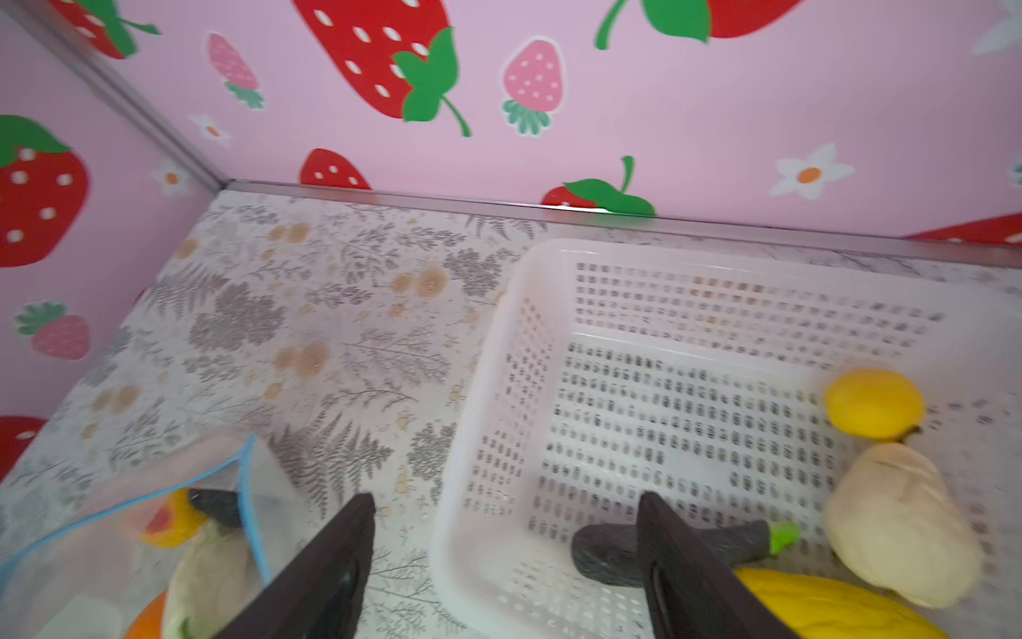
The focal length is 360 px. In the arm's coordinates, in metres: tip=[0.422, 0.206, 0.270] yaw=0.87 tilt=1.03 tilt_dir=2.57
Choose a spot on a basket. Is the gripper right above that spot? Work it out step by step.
Basket: pixel (486, 387)
Going straight down, the gripper lands at: (562, 533)
Error right in the picture ~ -0.043 m
Error up in the picture ~ 0.089 m
Picture right, in the arm's axes = (cos(yaw), sin(yaw)) = (cos(0.87), sin(0.87)) = (0.645, 0.764)
Picture up, in the arm's axes = (-sin(yaw), cos(yaw)) = (-0.764, 0.645)
Move = error right * picture right + error up * picture up = -0.043 * (0.645, 0.764) + 0.089 * (-0.764, 0.645) = (-0.096, 0.025) m
New position = tip + move = (0.422, 0.206) + (-0.096, 0.025) = (0.326, 0.231) m
Distance to move = sqrt((-0.096)**2 + 0.025**2) = 0.099 m
Lined up (within 0.02 m)? 0.099 >= 0.02, so no
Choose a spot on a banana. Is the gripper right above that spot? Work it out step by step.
Banana: pixel (829, 603)
Going straight down, the gripper lands at: (562, 533)
Error right in the picture ~ 0.165 m
Error up in the picture ~ -0.037 m
Picture right, in the arm's axes = (cos(yaw), sin(yaw)) = (cos(0.87), sin(0.87)) = (0.645, 0.764)
Picture up, in the arm's axes = (-sin(yaw), cos(yaw)) = (-0.764, 0.645)
Move = error right * picture right + error up * picture up = 0.165 * (0.645, 0.764) + (-0.037) * (-0.764, 0.645) = (0.135, 0.102) m
New position = tip + move = (0.422, 0.206) + (0.135, 0.102) = (0.557, 0.308) m
Distance to move = sqrt(0.135**2 + 0.102**2) = 0.169 m
Lined up (within 0.02 m)? 0.169 >= 0.02, so no
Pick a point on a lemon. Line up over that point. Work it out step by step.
Lemon: pixel (873, 401)
Going straight down, the gripper lands at: (562, 533)
Error right in the picture ~ 0.233 m
Error up in the picture ~ 0.072 m
Picture right, in the arm's axes = (cos(yaw), sin(yaw)) = (cos(0.87), sin(0.87)) = (0.645, 0.764)
Picture up, in the arm's axes = (-sin(yaw), cos(yaw)) = (-0.764, 0.645)
Move = error right * picture right + error up * picture up = 0.233 * (0.645, 0.764) + 0.072 * (-0.764, 0.645) = (0.095, 0.224) m
New position = tip + move = (0.422, 0.206) + (0.095, 0.224) = (0.517, 0.430) m
Distance to move = sqrt(0.095**2 + 0.224**2) = 0.243 m
Lined up to begin with (within 0.02 m)? 0.243 >= 0.02, so no
